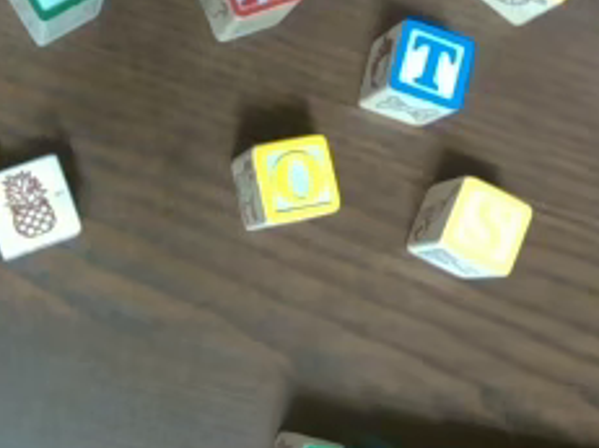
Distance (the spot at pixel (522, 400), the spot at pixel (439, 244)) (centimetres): 8.2
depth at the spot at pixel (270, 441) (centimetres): 34.0
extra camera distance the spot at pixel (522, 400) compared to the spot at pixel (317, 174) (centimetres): 5.2
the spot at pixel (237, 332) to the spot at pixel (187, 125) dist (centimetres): 8.5
